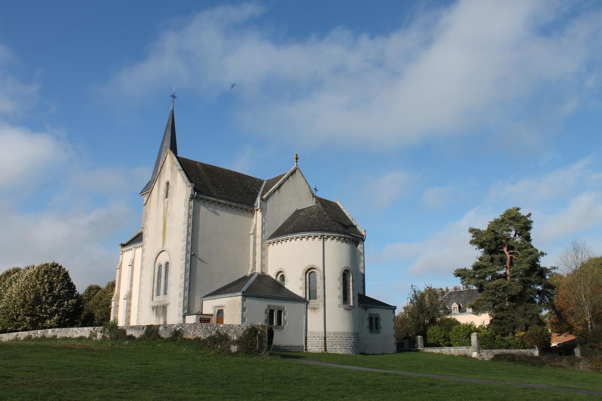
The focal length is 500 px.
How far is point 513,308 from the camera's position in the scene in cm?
3981

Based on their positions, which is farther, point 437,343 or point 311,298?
point 437,343

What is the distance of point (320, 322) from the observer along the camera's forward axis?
1275 inches

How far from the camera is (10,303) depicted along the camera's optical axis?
4634cm

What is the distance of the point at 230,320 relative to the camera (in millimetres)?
30750

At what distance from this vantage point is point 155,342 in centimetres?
2538

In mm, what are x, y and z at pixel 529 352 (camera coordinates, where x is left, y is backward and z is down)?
(-16149, -35656, 10727)

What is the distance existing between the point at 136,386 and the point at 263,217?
23239 millimetres

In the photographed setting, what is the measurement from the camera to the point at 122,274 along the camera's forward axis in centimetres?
4866

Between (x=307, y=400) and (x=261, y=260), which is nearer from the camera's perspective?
(x=307, y=400)

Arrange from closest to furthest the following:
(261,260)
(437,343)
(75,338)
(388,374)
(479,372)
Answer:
(388,374), (479,372), (75,338), (261,260), (437,343)

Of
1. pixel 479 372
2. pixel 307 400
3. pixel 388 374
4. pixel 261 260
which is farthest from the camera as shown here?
pixel 261 260

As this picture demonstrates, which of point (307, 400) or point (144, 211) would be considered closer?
point (307, 400)

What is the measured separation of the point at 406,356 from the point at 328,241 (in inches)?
349

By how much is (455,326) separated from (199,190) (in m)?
23.8

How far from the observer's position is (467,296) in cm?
7944

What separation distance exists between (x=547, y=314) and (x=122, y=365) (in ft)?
127

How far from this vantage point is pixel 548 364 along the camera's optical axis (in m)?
31.2

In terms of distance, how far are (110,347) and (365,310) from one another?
18.9m

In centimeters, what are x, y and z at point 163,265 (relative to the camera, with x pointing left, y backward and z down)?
(993, -3650, 468)

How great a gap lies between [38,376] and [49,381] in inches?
39.1

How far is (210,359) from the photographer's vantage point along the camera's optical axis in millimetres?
21078

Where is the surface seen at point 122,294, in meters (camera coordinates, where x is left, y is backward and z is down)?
(16.92, -47.78, 8.94)
